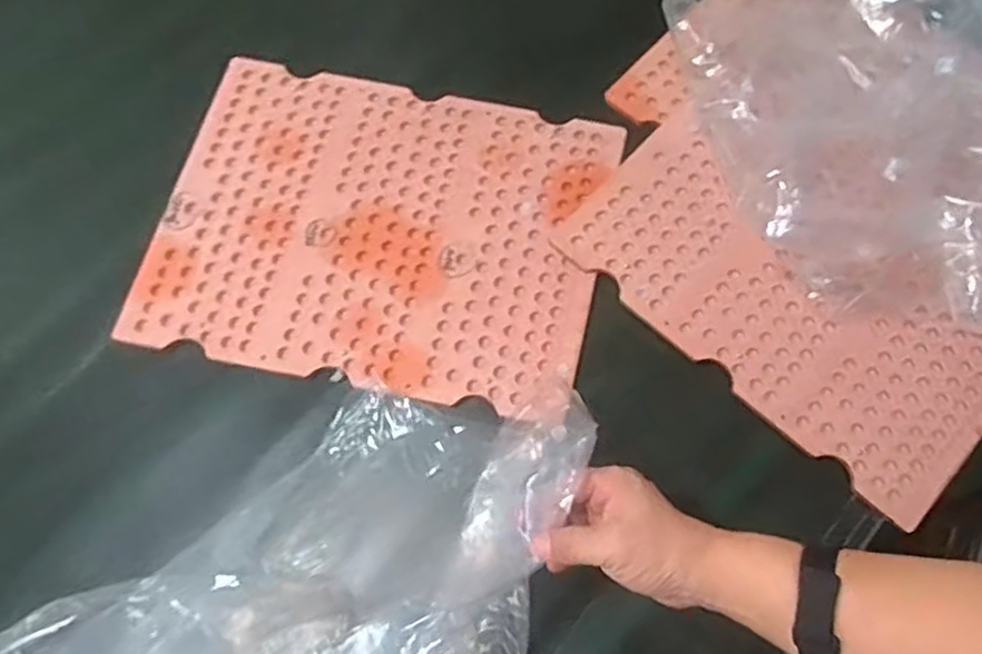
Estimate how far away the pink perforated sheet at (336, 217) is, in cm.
67.2
